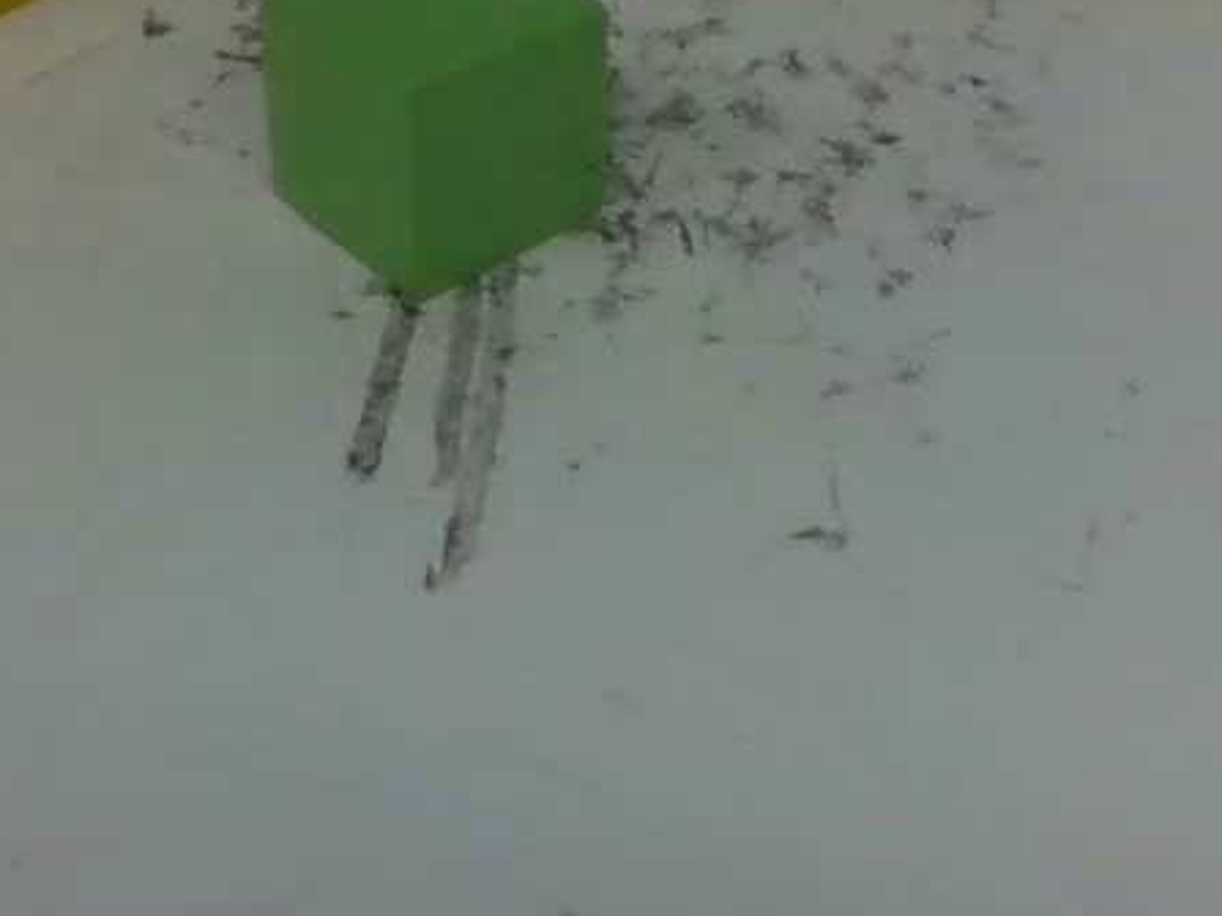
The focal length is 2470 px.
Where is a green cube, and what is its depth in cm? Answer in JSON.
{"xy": [430, 31], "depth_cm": 32.2}
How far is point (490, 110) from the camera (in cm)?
32.4
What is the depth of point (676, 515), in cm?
30.6
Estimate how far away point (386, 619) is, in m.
0.292
